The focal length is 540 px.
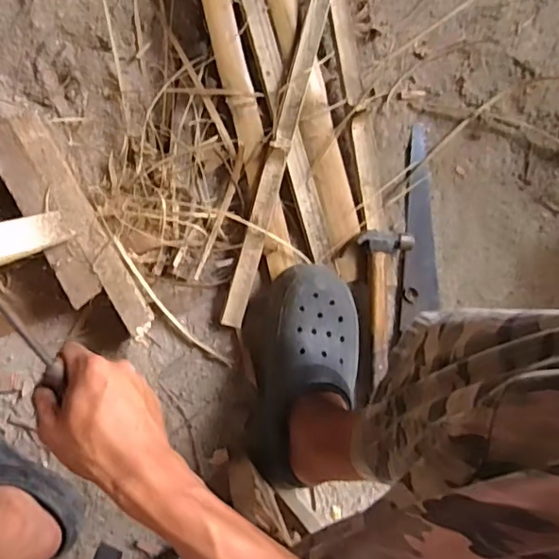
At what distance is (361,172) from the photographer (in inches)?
29.38

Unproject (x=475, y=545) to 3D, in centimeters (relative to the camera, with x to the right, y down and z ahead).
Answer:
(11.4, 15.8, 35.9)

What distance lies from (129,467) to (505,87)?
724 millimetres

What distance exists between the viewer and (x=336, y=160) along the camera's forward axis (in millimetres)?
733

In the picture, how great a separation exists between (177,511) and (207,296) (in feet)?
1.294

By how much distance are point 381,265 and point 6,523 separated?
539 mm

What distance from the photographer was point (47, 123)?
0.689 meters

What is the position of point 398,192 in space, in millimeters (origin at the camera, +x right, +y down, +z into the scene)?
(159, -123, 774)

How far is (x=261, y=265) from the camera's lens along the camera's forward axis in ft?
2.373

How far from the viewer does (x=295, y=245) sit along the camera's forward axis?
739mm

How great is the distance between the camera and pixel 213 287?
2.378ft

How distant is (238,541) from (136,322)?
345 mm

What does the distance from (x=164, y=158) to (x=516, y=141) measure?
1.620 ft

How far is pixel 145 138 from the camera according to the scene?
2.293ft

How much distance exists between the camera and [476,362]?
47.3 cm

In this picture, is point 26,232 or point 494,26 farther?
point 494,26

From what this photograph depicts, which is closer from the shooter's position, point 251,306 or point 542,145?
point 251,306

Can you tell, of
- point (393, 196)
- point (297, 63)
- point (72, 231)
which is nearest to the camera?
point (72, 231)

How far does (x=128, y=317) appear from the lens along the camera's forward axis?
646 mm

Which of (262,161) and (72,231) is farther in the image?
(262,161)

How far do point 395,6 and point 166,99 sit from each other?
1.141 feet

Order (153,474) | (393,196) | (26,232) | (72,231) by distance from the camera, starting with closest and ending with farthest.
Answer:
1. (153,474)
2. (26,232)
3. (72,231)
4. (393,196)

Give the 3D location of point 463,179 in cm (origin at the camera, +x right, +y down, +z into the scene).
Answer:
(24.9, -14.2, 79.6)
